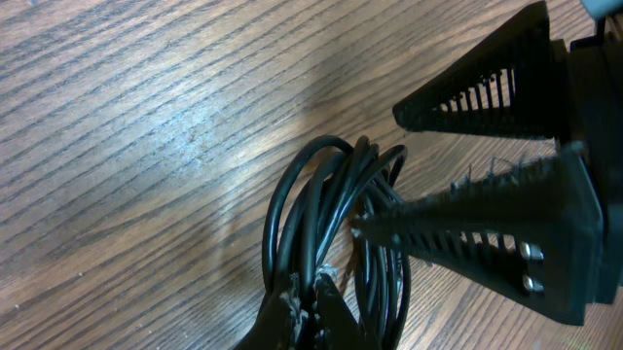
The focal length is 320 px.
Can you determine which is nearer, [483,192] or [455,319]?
[483,192]

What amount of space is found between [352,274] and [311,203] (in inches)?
3.85

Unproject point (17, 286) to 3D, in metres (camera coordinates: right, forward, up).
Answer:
(-0.125, 0.133, -0.047)

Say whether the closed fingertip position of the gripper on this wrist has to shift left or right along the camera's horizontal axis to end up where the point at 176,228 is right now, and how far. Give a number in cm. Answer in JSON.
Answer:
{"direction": "left", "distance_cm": 6.7}

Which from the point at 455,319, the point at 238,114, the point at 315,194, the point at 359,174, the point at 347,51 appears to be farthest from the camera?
the point at 455,319

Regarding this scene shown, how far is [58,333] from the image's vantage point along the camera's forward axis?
137mm

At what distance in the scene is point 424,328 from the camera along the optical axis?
8.44 inches

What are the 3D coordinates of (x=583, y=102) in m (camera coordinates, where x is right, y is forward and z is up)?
(0.080, 0.093, 0.022)

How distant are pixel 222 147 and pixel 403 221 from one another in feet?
0.336

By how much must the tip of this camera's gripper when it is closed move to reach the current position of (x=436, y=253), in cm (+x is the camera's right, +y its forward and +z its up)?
(5.0, 2.9, 0.3)

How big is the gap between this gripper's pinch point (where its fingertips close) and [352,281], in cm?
10.8

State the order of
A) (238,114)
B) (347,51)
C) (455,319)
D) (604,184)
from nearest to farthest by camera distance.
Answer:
(604,184), (238,114), (347,51), (455,319)

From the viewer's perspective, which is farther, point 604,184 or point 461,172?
point 461,172

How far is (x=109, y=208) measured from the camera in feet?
0.484

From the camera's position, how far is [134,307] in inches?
5.86

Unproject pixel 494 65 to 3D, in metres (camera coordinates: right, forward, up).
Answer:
(0.084, 0.145, 0.051)

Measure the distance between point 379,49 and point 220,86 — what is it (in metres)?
0.111

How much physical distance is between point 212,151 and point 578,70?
155 mm

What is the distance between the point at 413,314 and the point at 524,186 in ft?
0.514

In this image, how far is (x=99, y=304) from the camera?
14.3cm

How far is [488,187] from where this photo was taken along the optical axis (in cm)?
9.3

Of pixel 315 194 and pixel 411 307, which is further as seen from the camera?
pixel 411 307

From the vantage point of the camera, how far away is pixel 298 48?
191 millimetres

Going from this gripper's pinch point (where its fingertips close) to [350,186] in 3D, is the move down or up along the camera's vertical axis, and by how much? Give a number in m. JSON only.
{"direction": "up", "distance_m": 0.029}

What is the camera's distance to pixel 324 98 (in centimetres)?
19.6

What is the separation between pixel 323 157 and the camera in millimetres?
192

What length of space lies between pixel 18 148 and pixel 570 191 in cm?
19.9
